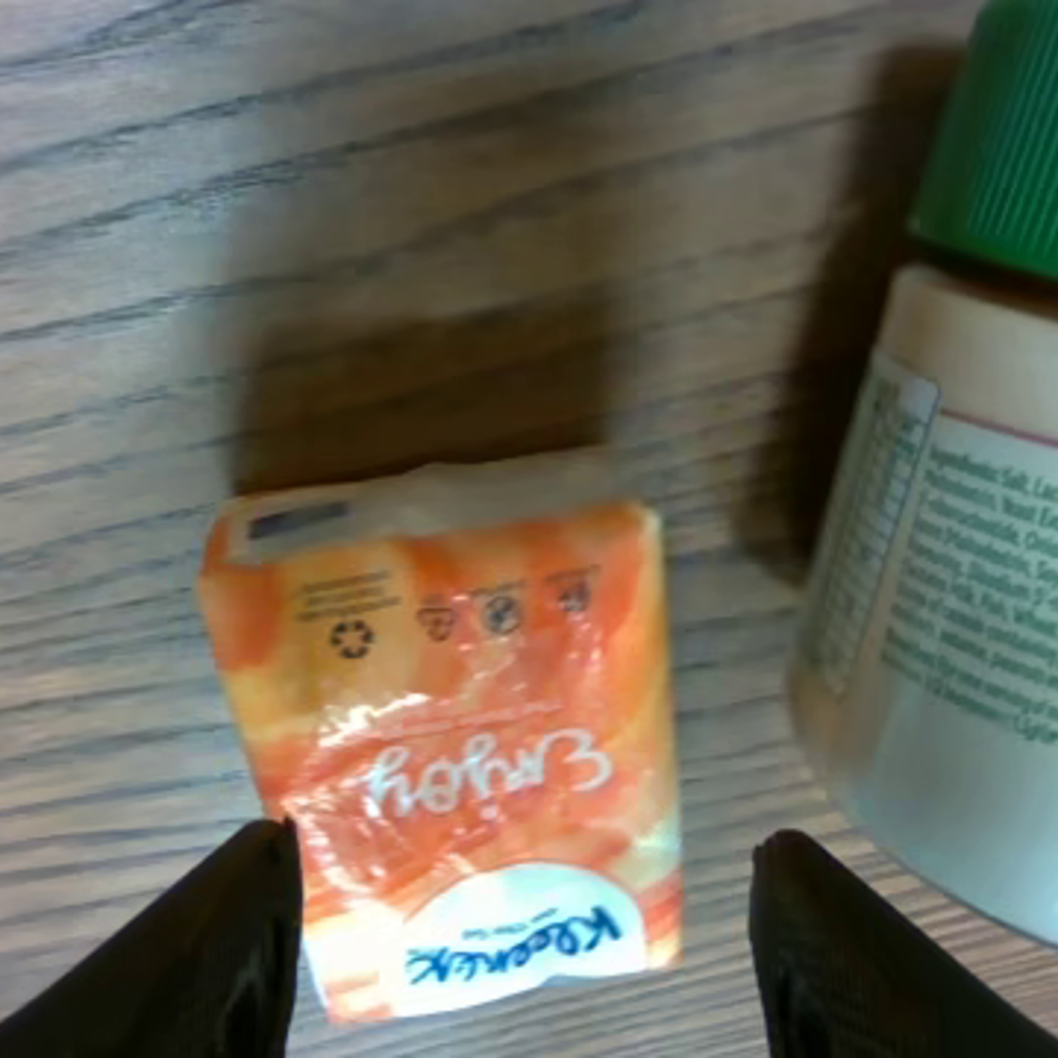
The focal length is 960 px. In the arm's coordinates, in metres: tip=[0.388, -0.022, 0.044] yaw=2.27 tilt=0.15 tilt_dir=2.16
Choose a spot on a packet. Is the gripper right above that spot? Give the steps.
Packet: pixel (436, 603)
Going straight down, the gripper lands at: (520, 803)
Offset right in the image ≈ -0.008 m
Offset up in the image ≈ 0.023 m
Image right, in the arm's axes = (cos(yaw), sin(yaw)) = (cos(2.27), sin(2.27)) = (-0.644, 0.765)
Image up, in the arm's axes = (-sin(yaw), cos(yaw)) = (-0.765, -0.644)
Move = offset right × image right + offset up × image up = -0.008 × (-0.644, 0.765) + 0.023 × (-0.765, -0.644) = (-0.012, -0.021) m
Goal = tip + move = (0.388, -0.022) + (-0.012, -0.021) = (0.376, -0.043) m
Length of the move = √((-0.012)² + (-0.021)²) = 0.024 m
Lined up (within 0.02 m)? 0.024 ≥ 0.02, so no
